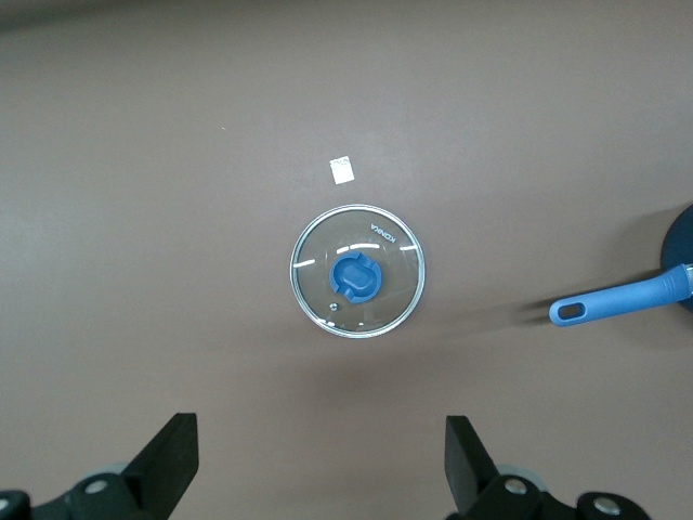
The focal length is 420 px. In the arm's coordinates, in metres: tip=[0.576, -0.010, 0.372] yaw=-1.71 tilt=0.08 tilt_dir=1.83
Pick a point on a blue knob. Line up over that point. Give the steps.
Blue knob: at (354, 273)
Going straight down, the gripper lands at: (361, 284)
Offset right in the image ≈ -0.007 m
Offset up in the image ≈ 0.013 m
Image right, in the arm's axes = (cos(yaw), sin(yaw)) = (cos(-1.71), sin(-1.71)) = (-0.139, -0.990)
Image up, in the arm's axes = (-sin(yaw), cos(yaw)) = (0.990, -0.139)
Move = offset right · image right + offset up · image up = -0.007 · (-0.139, -0.990) + 0.013 · (0.990, -0.139) = (0.014, 0.005) m
Goal = tip + move = (0.576, -0.010) + (0.014, 0.005) = (0.590, -0.005) m
Distance to move = √(0.014² + 0.005²) = 0.015 m
Lined up already (within 0.02 m)? 0.015 < 0.02, so yes
